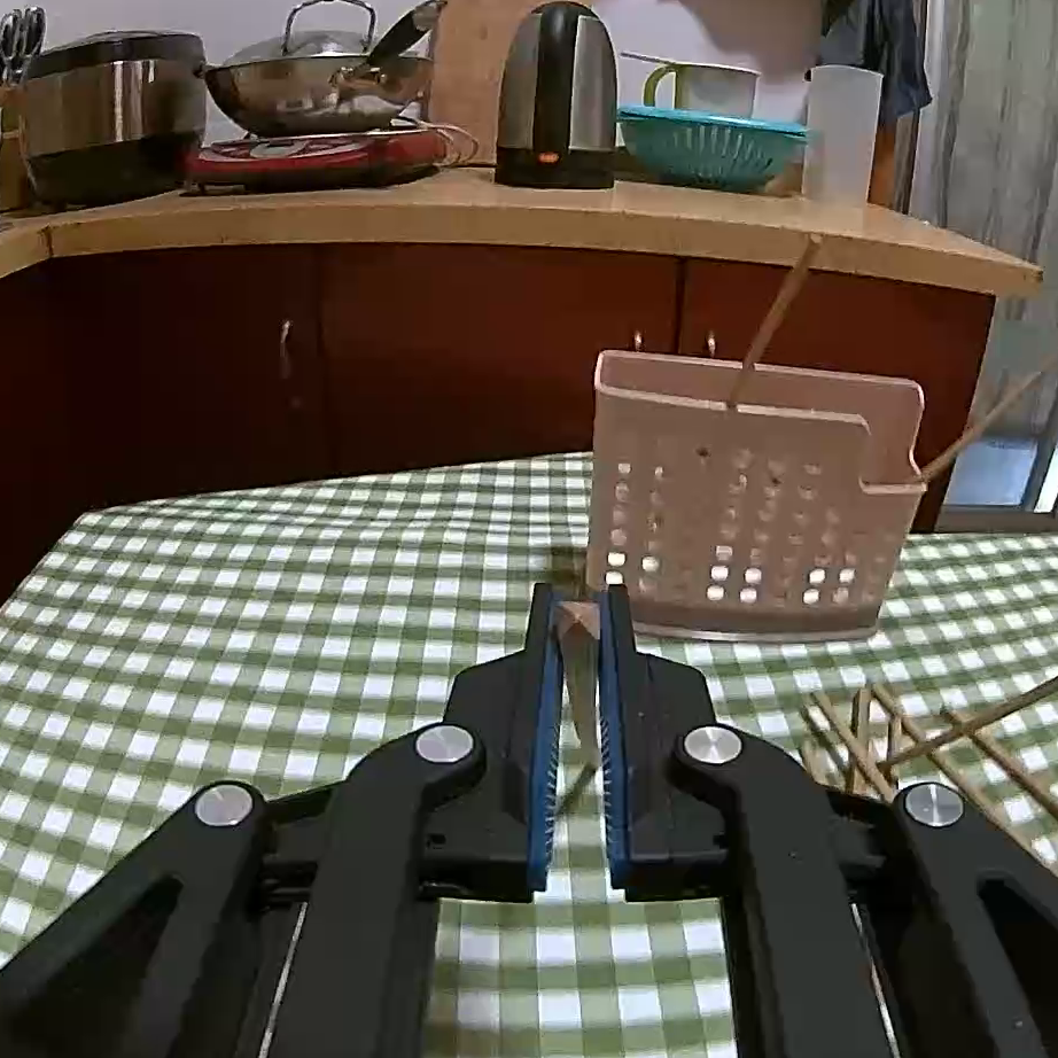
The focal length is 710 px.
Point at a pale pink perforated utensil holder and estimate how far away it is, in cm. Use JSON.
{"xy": [763, 518], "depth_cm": 35.5}
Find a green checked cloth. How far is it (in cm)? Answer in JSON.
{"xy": [259, 637], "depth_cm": 36.1}
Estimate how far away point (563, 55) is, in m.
0.705
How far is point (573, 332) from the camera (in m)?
0.698
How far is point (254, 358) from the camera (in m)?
0.701
